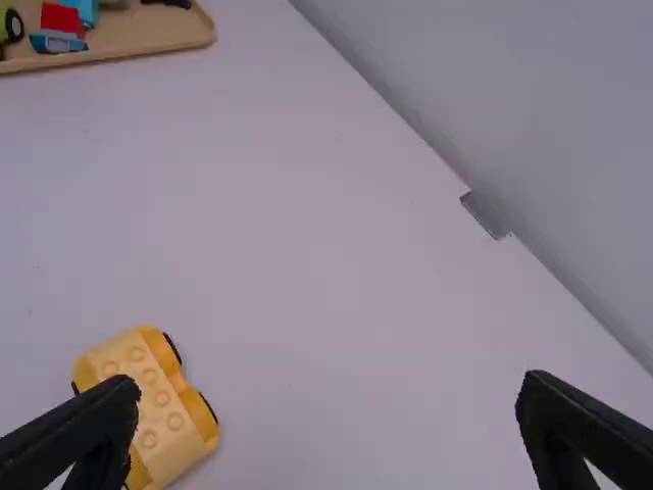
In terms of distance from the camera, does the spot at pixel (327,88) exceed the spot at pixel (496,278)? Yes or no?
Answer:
Yes
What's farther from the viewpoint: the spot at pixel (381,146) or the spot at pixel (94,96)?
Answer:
The spot at pixel (381,146)
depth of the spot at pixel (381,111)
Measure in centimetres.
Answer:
51.3 centimetres
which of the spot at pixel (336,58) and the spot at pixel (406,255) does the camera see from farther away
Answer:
The spot at pixel (336,58)
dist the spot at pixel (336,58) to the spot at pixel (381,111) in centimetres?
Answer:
11.1 centimetres
